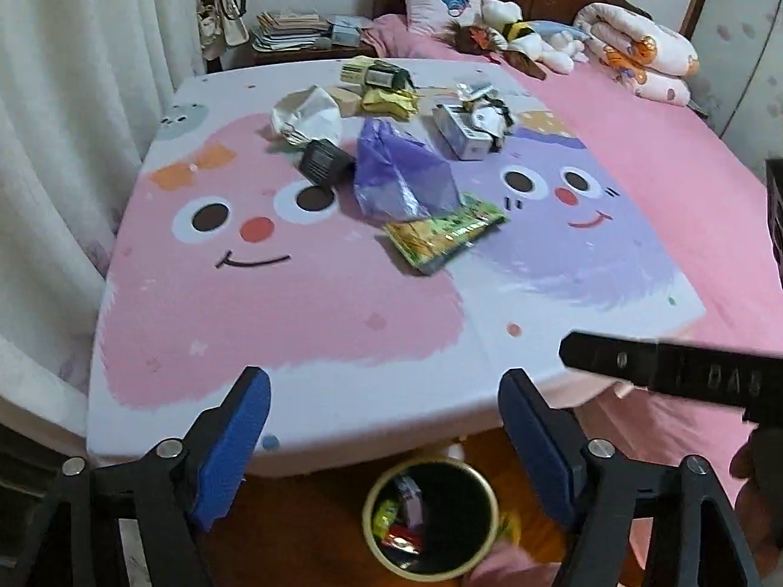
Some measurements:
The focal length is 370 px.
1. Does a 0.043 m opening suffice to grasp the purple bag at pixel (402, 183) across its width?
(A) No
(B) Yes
A
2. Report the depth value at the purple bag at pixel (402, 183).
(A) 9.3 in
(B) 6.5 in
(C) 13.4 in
C
